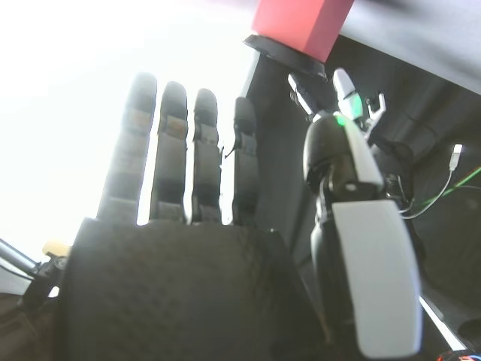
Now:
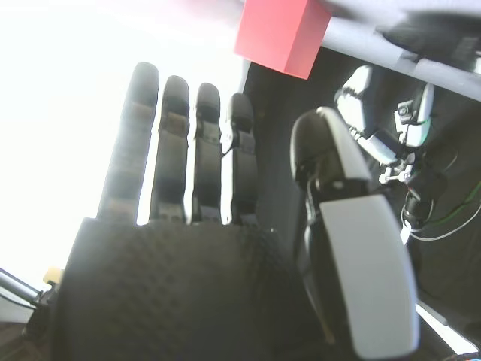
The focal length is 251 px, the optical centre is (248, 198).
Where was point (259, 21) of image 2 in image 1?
out of view
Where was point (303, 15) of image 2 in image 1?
out of view
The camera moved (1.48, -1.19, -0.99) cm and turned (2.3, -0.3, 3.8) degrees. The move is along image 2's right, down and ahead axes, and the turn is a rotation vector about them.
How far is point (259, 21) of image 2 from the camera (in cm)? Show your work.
In image 1: out of view, so can't triangulate
Estimated depth ≈ 39.6 cm
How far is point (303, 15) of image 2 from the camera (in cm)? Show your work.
In image 1: out of view, so can't triangulate
Estimated depth ≈ 36.1 cm
